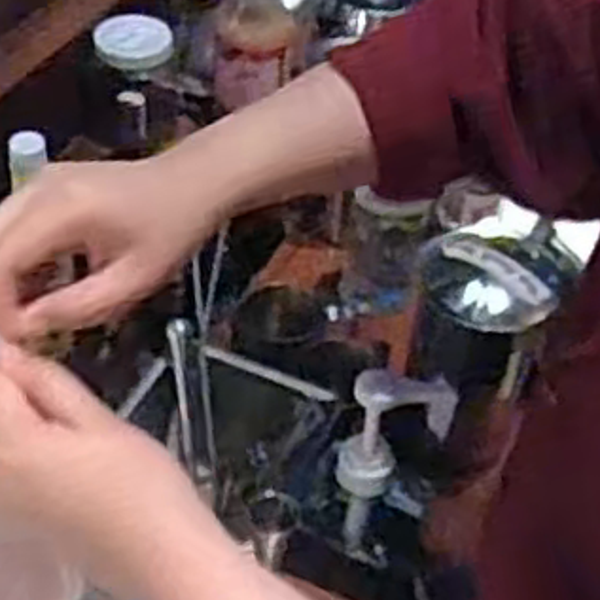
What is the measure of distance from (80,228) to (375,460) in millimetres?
385

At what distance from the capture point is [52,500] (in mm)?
484

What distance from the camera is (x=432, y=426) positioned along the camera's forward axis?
1.038 m

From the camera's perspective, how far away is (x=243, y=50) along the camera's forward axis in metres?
1.296

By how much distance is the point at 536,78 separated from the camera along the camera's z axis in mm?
658

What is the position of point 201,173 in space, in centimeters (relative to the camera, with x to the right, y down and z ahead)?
(-4.8, -6.2, 58.2)

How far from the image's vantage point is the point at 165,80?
1.363 m

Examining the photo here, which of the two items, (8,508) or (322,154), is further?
(322,154)

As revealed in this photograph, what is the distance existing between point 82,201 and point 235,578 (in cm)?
17.8

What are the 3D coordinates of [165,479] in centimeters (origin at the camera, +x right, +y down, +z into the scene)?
(-5.6, 7.4, 49.9)

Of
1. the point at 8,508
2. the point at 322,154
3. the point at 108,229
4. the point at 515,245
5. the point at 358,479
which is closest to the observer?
the point at 8,508

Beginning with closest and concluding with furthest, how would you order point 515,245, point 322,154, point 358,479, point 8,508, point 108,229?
point 8,508
point 108,229
point 322,154
point 358,479
point 515,245

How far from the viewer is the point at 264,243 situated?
1.288m

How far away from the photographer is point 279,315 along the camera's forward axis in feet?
3.582

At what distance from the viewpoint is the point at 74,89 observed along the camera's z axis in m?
1.272

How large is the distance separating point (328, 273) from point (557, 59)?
0.608 metres

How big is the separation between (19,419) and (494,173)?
0.313 meters

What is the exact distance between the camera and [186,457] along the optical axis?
3.176ft

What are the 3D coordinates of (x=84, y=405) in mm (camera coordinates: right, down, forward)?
(-91, 45, 507)

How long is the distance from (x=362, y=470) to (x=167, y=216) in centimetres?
35.3

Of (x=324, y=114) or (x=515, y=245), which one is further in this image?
(x=515, y=245)

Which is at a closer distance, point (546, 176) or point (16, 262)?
point (16, 262)

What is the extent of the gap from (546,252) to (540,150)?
1.189 feet
